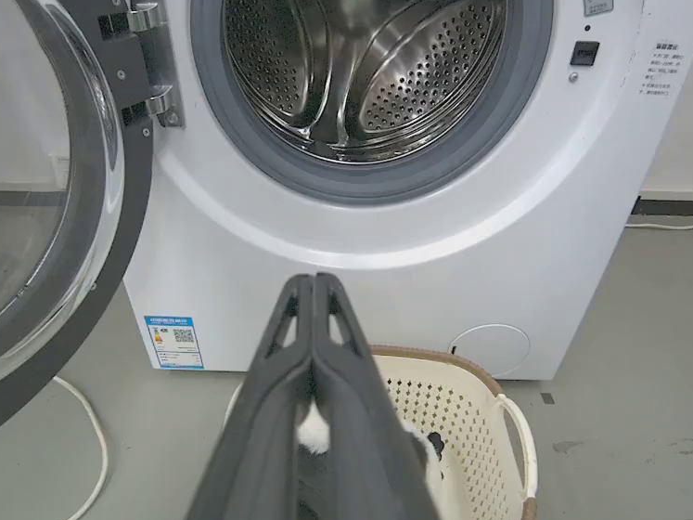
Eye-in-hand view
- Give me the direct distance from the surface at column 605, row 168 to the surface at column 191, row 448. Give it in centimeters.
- Around 61.9 centimeters
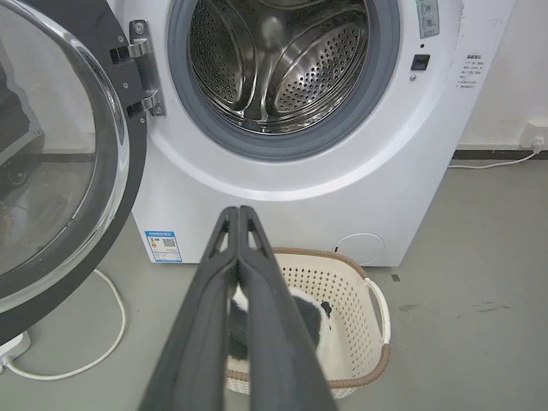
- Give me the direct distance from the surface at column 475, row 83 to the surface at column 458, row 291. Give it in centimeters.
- Around 48.9 centimeters
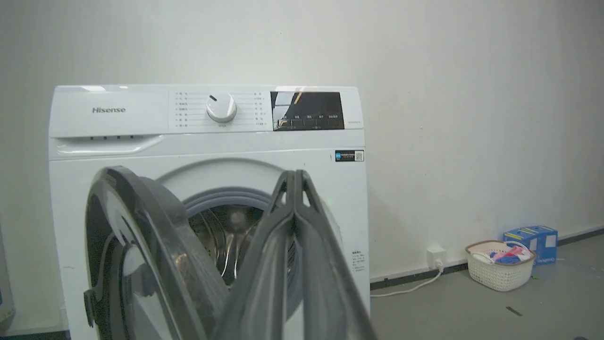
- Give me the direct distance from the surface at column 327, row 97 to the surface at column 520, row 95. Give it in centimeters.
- Around 141.7 centimeters
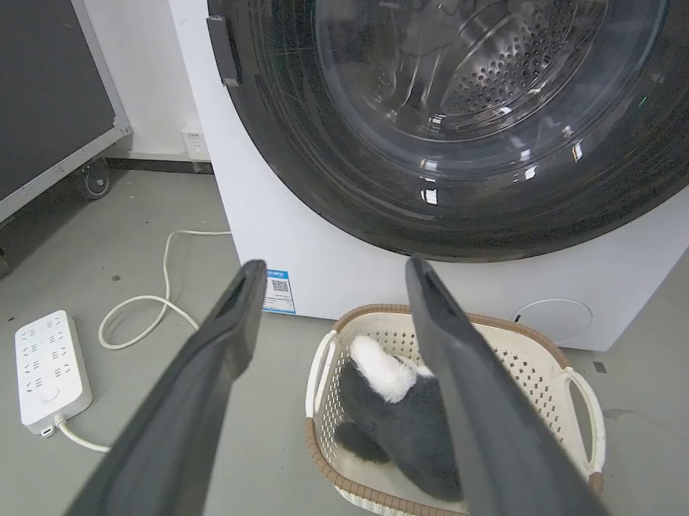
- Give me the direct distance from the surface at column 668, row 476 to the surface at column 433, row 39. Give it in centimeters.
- Around 64.2 centimeters
